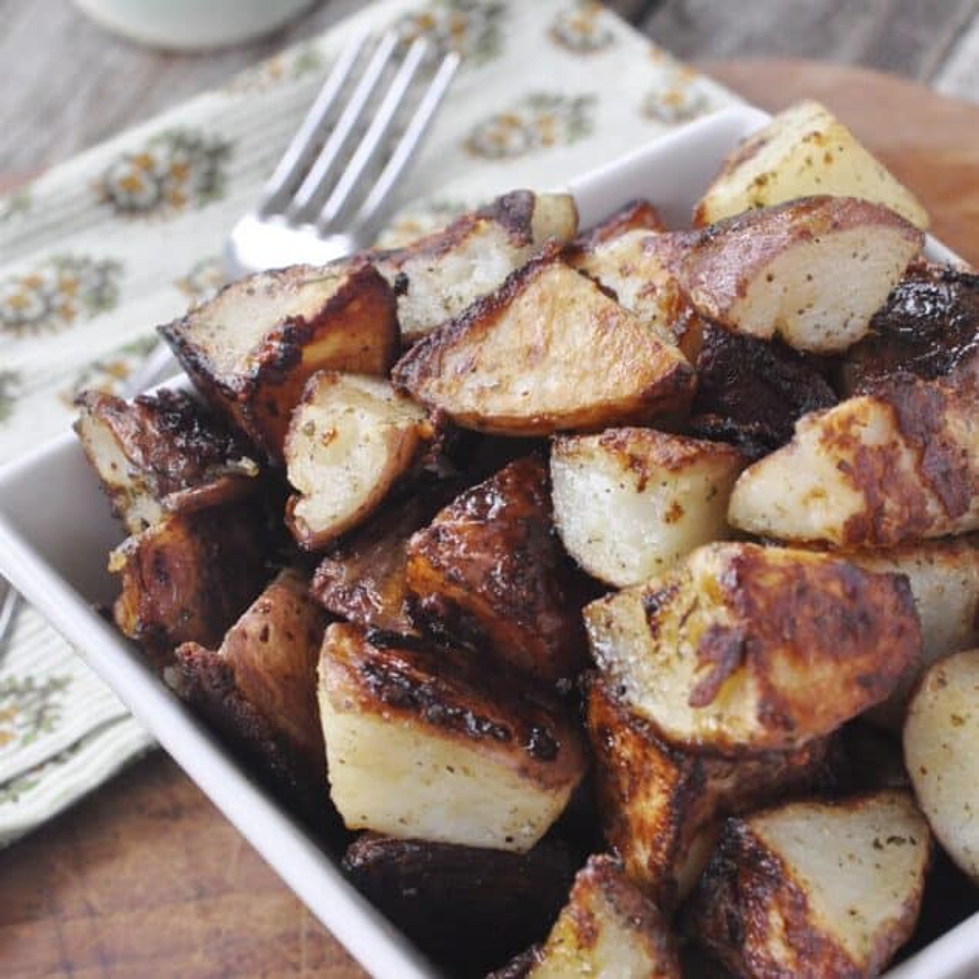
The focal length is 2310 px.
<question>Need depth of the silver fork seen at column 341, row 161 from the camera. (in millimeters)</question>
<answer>462 mm.</answer>
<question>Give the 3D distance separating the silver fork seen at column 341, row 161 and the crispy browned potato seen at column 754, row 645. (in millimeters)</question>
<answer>207 mm.</answer>
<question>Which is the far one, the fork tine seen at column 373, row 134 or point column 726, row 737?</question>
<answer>The fork tine seen at column 373, row 134.</answer>
